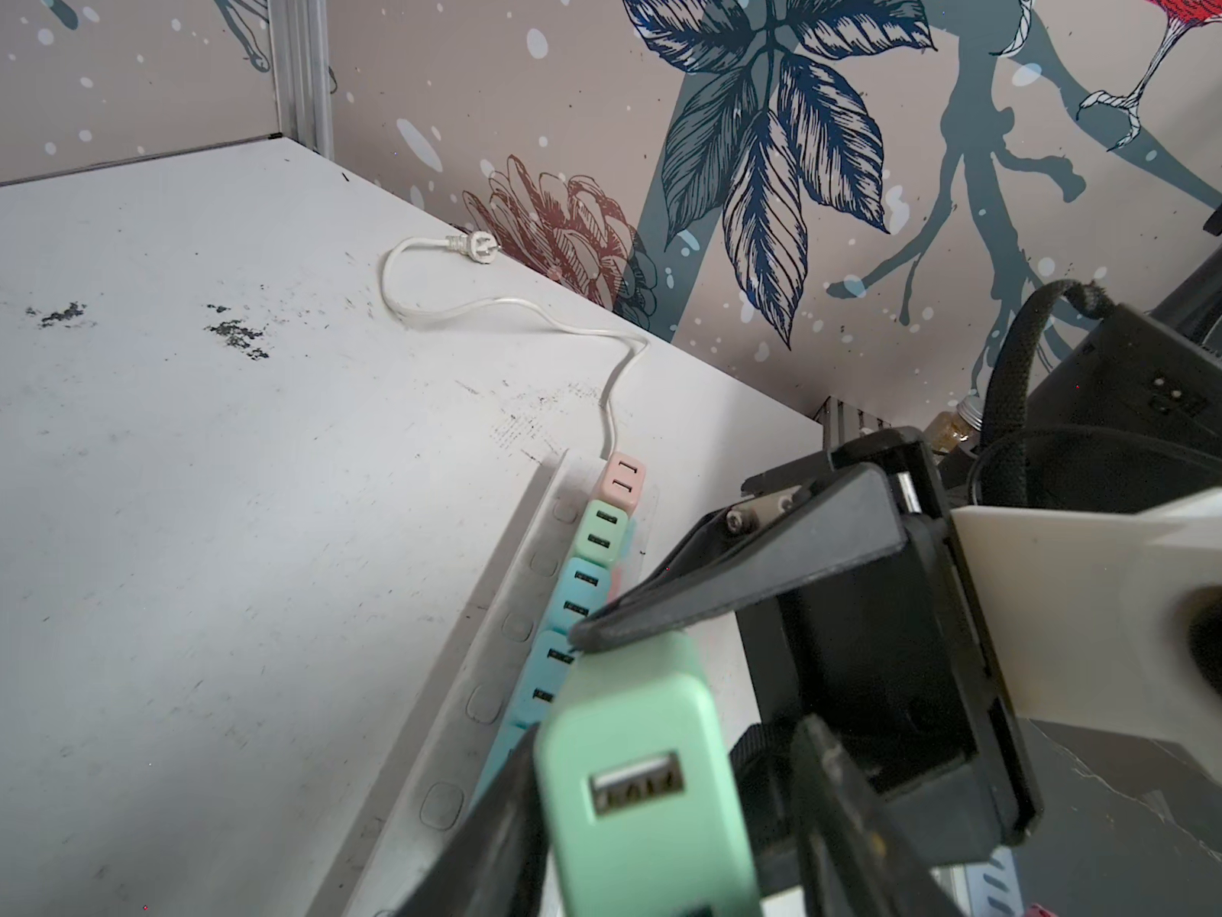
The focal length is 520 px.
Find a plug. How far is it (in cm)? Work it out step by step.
Location: (639, 777)
Edges: (543, 811), (732, 770)
Size in pixels = sqrt((732 - 543)^2 + (811 - 770)^2) = 193 px
Physical size: about 2.5 cm
Depth = focal length * physical size / size in pixels = 520 * 2.5 / 193 = 6.7 cm
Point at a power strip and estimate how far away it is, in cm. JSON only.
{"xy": [601, 540], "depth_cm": 29.5}
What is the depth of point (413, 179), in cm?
65.0
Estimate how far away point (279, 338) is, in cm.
39.6
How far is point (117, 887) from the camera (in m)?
0.193
